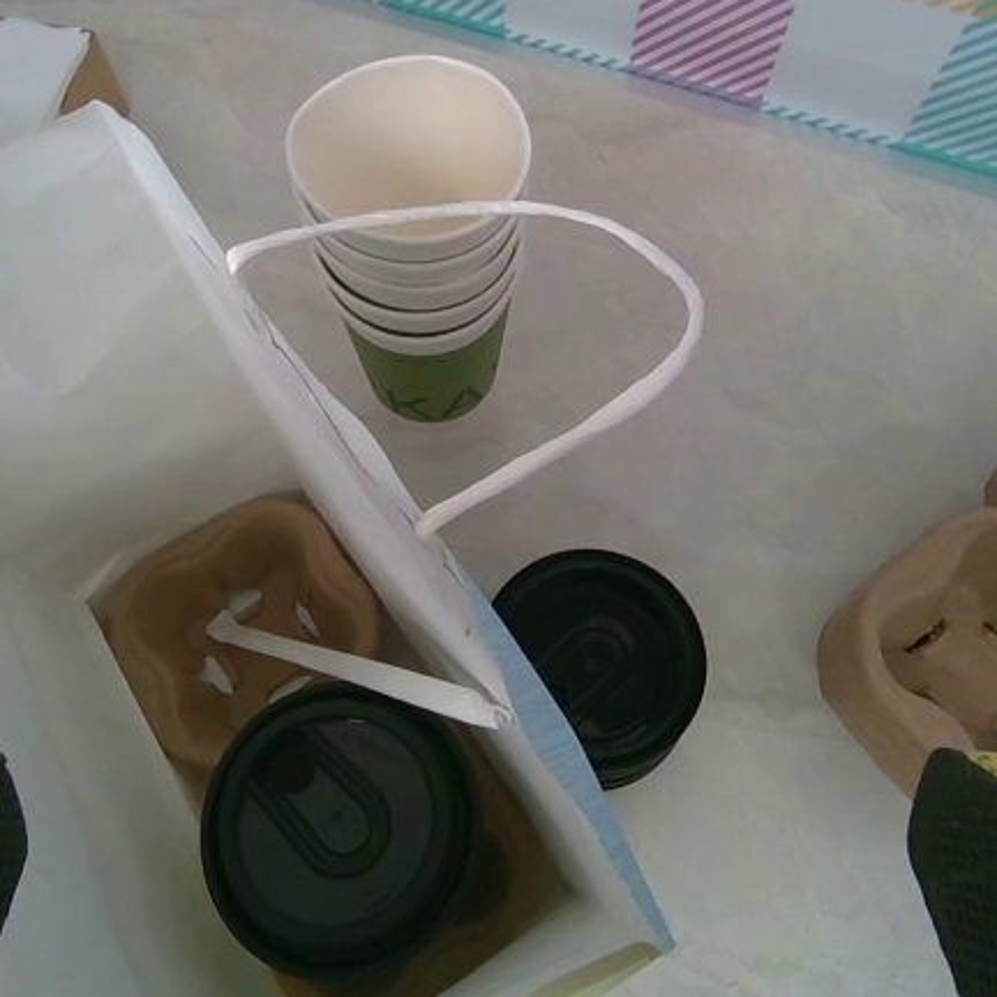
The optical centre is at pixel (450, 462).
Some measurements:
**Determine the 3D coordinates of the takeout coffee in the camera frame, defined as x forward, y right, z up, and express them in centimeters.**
27.4, -3.5, -11.3

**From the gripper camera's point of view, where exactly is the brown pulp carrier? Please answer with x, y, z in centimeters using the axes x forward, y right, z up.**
42.3, -10.7, -6.4

